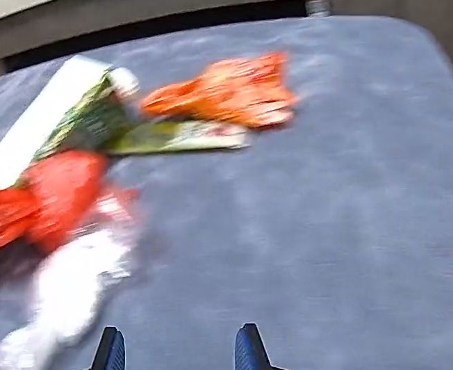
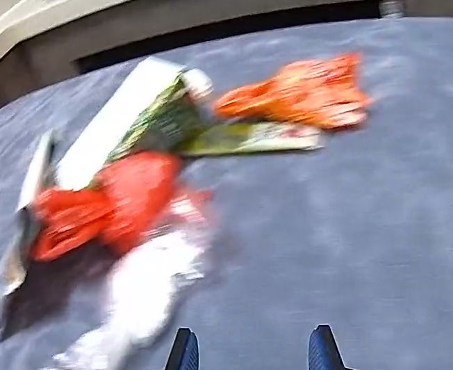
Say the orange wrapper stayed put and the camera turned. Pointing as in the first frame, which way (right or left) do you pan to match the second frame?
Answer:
left
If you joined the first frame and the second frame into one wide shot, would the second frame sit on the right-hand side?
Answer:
no
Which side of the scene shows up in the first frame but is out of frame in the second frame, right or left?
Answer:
right
